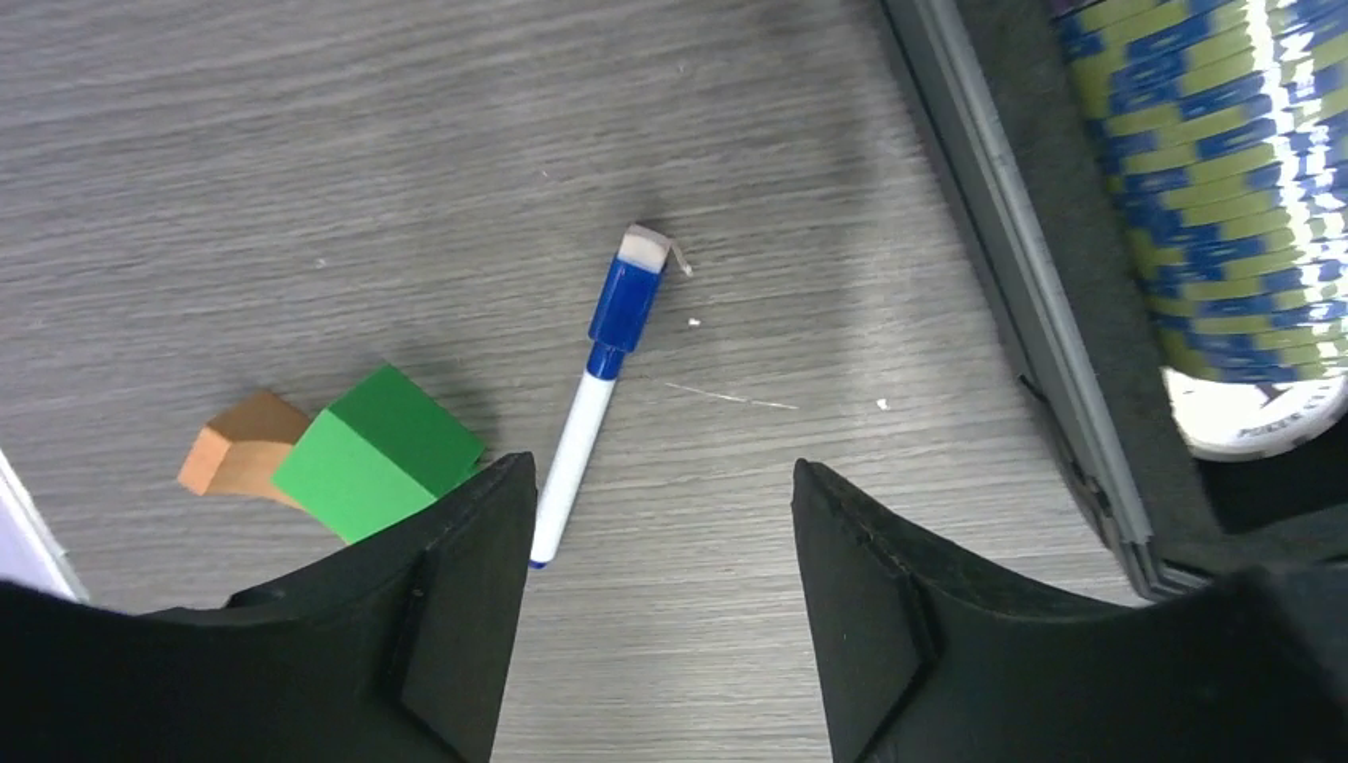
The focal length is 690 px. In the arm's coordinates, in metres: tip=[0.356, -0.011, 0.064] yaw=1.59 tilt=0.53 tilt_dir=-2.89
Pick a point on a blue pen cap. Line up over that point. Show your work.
Blue pen cap: pixel (638, 261)
Going straight down, the gripper lands at: (687, 389)
Error right in the image ≈ -0.011 m
Error up in the image ≈ 0.038 m
Image right, in the arm's axes = (cos(yaw), sin(yaw)) = (cos(1.59), sin(1.59)) = (-0.019, 1.000)
Image up, in the arm's axes = (-sin(yaw), cos(yaw)) = (-1.000, -0.019)
Move = error right × image right + error up × image up = -0.011 × (-0.019, 1.000) + 0.038 × (-1.000, -0.019) = (-0.038, -0.012) m
Goal = tip + move = (0.356, -0.011) + (-0.038, -0.012) = (0.318, -0.023) m
Distance to move = √((-0.038)² + (-0.012)²) = 0.040 m
Already lined up (within 0.02 m)? 0.040 ≥ 0.02, so no
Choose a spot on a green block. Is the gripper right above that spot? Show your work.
Green block: pixel (385, 452)
Going straight down, the gripper lands at: (687, 389)
Error right in the image ≈ -0.076 m
Error up in the image ≈ -0.011 m
Image right, in the arm's axes = (cos(yaw), sin(yaw)) = (cos(1.59), sin(1.59)) = (-0.019, 1.000)
Image up, in the arm's axes = (-sin(yaw), cos(yaw)) = (-1.000, -0.019)
Move = error right × image right + error up × image up = -0.076 × (-0.019, 1.000) + (-0.011) × (-1.000, -0.019) = (0.012, -0.076) m
Goal = tip + move = (0.356, -0.011) + (0.012, -0.076) = (0.368, -0.087) m
Distance to move = √(0.012² + (-0.076)²) = 0.077 m
Lined up (within 0.02 m)? 0.077 ≥ 0.02, so no
